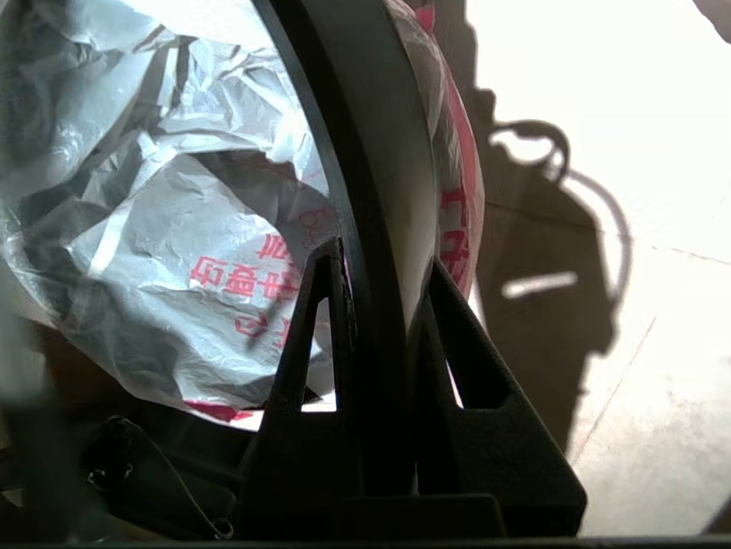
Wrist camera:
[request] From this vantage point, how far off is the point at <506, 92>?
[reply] 17.9 inches
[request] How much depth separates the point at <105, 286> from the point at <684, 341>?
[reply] 9.1 inches
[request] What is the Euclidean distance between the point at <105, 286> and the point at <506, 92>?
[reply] 14.5 inches
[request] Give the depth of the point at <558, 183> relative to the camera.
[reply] 19.0 inches
